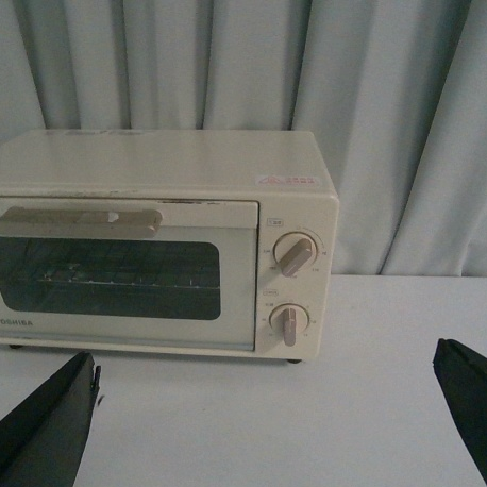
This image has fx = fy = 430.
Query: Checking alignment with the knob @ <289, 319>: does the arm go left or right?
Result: Right
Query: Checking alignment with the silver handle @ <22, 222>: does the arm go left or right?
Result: Left
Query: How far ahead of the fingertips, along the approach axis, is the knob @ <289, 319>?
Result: About 23.0 cm
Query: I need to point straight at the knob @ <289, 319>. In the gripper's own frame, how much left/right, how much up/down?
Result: Right: 6.0 cm, down: 16.9 cm
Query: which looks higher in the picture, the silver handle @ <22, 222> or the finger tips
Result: The silver handle @ <22, 222>
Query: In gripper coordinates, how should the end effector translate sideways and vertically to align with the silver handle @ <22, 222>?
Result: Left: 16.4 cm, down: 7.6 cm
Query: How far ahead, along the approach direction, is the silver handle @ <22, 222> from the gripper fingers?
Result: About 23.7 cm
